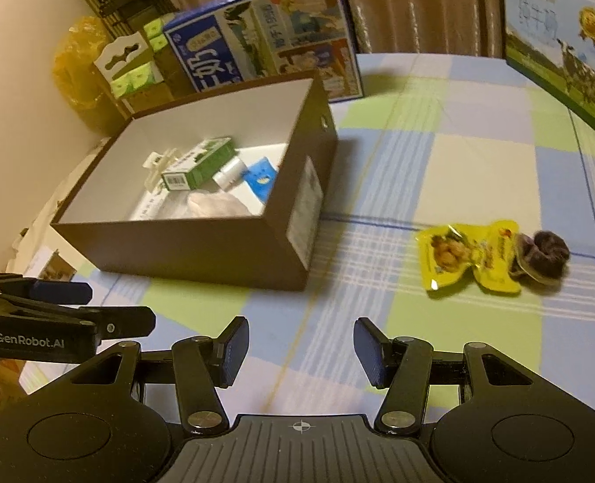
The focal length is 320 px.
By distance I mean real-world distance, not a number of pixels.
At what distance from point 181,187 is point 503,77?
0.57 metres

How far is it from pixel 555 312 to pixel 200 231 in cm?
33.0

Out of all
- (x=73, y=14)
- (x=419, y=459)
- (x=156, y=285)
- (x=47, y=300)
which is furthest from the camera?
(x=73, y=14)

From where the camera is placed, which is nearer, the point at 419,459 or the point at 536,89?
the point at 419,459

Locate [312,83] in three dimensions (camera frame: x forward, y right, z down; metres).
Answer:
(0.347, 0.017, -0.181)

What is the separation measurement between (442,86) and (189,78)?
1.413 ft

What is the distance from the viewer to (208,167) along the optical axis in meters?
0.45

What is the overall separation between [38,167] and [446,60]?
1.81 meters

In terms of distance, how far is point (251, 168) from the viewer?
0.47 metres

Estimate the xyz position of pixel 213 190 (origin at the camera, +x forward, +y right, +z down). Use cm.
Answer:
(46.3, -12.2, -7.3)

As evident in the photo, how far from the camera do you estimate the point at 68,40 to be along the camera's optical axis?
3.610 feet

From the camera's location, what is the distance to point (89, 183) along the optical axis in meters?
0.42

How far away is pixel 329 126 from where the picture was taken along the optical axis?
41.1 cm

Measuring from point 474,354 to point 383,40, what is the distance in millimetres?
1656

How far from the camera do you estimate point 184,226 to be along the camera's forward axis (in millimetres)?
275

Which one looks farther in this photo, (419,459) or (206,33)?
(206,33)

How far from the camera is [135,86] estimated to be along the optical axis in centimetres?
110.0

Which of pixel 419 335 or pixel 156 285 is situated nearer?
pixel 419 335

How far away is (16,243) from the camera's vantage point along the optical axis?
1.25 meters

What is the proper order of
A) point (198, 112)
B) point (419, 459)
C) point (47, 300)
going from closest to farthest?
point (419, 459), point (47, 300), point (198, 112)

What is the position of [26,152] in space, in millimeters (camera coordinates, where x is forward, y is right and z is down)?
(1208, -1374, -454)

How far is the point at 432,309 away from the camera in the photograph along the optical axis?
0.907 feet

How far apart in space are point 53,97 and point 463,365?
1916 millimetres
